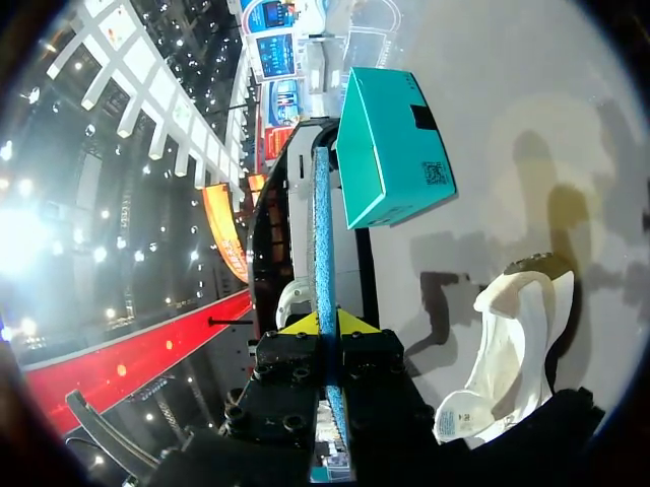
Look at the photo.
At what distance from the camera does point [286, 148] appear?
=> 106.7 in
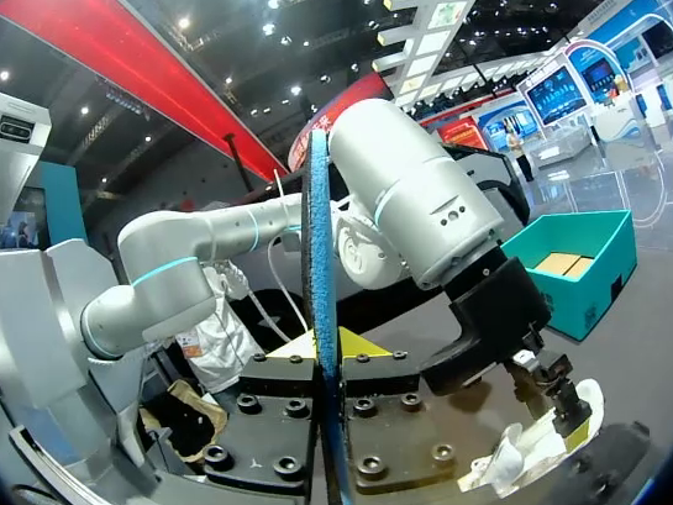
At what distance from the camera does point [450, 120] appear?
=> 250.1 in
